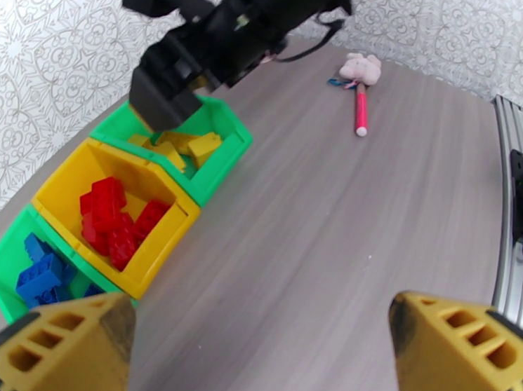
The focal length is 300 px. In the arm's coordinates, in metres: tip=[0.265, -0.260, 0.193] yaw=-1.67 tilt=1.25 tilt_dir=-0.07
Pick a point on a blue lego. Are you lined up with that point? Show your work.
Blue lego: pixel (44, 276)
Going straight down, the gripper lands at: (272, 367)
Error right in the picture ≈ -0.226 m
Error up in the picture ≈ 0.051 m
Picture right, in the arm's axes = (cos(yaw), sin(yaw)) = (cos(-1.67), sin(-1.67)) = (-0.099, -0.995)
Picture up, in the arm's axes = (-sin(yaw), cos(yaw)) = (0.995, -0.099)
Move = error right × picture right + error up × picture up = -0.226 × (-0.099, -0.995) + 0.051 × (0.995, -0.099) = (0.073, 0.220) m
New position = tip + move = (0.265, -0.260) + (0.073, 0.220) = (0.338, -0.040) m
Distance to move = √(0.073² + 0.220²) = 0.232 m
Lined up (within 0.02 m)? 0.232 ≥ 0.02, so no
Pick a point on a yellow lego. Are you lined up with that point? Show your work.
Yellow lego: pixel (202, 147)
Going straight down, the gripper lands at: (272, 367)
Error right in the picture ≈ -0.078 m
Error up in the picture ≈ 0.250 m
Picture right, in the arm's axes = (cos(yaw), sin(yaw)) = (cos(-1.67), sin(-1.67)) = (-0.099, -0.995)
Picture up, in the arm's axes = (-sin(yaw), cos(yaw)) = (0.995, -0.099)
Move = error right × picture right + error up × picture up = -0.078 × (-0.099, -0.995) + 0.250 × (0.995, -0.099) = (0.256, 0.053) m
New position = tip + move = (0.265, -0.260) + (0.256, 0.053) = (0.521, -0.207) m
Distance to move = √(0.256² + 0.053²) = 0.261 m
Lined up (within 0.02 m)? 0.261 ≥ 0.02, so no
